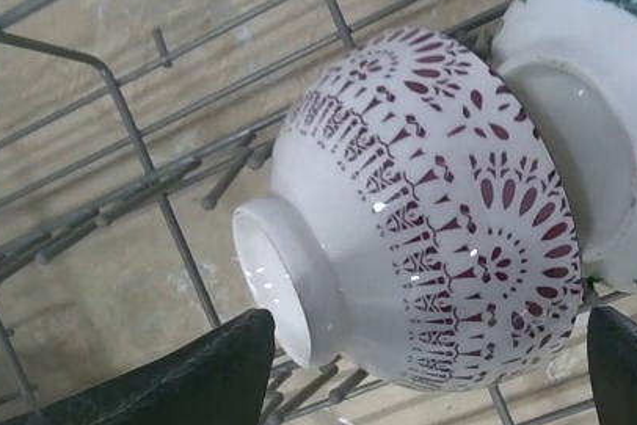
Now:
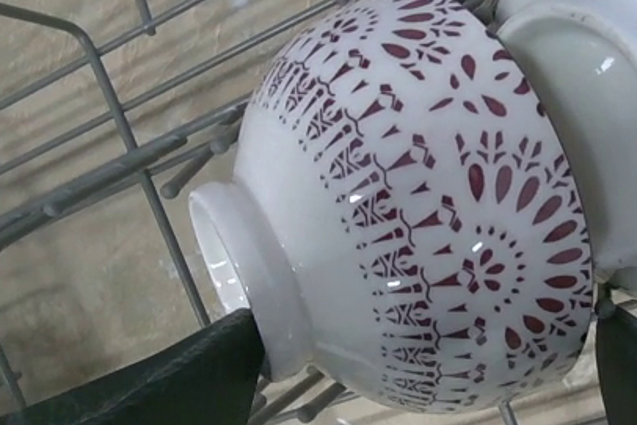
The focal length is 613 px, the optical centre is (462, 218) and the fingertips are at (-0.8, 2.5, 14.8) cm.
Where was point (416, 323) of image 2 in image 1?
[439, 310]
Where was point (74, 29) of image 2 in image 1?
[96, 62]
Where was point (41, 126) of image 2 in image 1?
[53, 152]
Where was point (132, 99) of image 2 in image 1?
[147, 126]
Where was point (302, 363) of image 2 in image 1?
[336, 350]
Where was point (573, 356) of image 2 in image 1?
[564, 337]
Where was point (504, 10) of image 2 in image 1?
[498, 51]
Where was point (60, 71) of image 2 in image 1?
[79, 101]
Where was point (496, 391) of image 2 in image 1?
[502, 367]
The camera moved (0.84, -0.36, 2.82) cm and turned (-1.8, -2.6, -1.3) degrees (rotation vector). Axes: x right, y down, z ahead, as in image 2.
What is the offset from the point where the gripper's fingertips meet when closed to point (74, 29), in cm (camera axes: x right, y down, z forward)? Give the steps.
Same point in image 1: (96, 62)
Lens distortion: small
With the camera's turn undone = (96, 62) rotated by (1.8, 2.6, 1.3) degrees = (134, 38)
Disparity in x = 134 - 74 = 60 px
Pixels from centre = 134 - 462 = -328 px
Depth = (focal length × move right - pixels from centre × move ahead) / disparity = (613 × 0.84 - (-328) × 2.82) / 60 = (514.92 - (-924.96)) / 60 = 1439.88 / 60 = 24.0 cm
Right of the camera ≈ -15.5 cm
Down from the camera ≈ -7.5 cm
Offset = (right, down, depth) - fingertips = (-15.5, -7.5, 24.0) - (-0.8, 2.5, 14.8) = (-14.7, -10.0, 9.2) cm
Between the fingers? no
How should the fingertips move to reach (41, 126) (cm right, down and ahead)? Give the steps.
Same point in image 1: (53, 152)
Lens distortion: small
With the camera's turn undone = (53, 152) rotated by (1.8, 2.6, 1.3) degrees = (92, 126)
Disparity in x = 92 - 41 = 51 px
Pixels from centre = 92 - 462 = -370 px
Depth = (focal length × move right - pixels from centre × move ahead) / disparity = (613 × 0.84 - (-370) × 2.82) / 51 = (514.92 - (-1043.4)) / 51 = 1558.32 / 51 = 30.6 cm
Right of the camera ≈ -21.4 cm
Down from the camera ≈ -4.7 cm
Offset = (right, down, depth) - fingertips = (-21.4, -4.7, 30.6) - (-0.8, 2.5, 14.8) = (-20.6, -7.2, 15.8) cm
Between the fingers? no
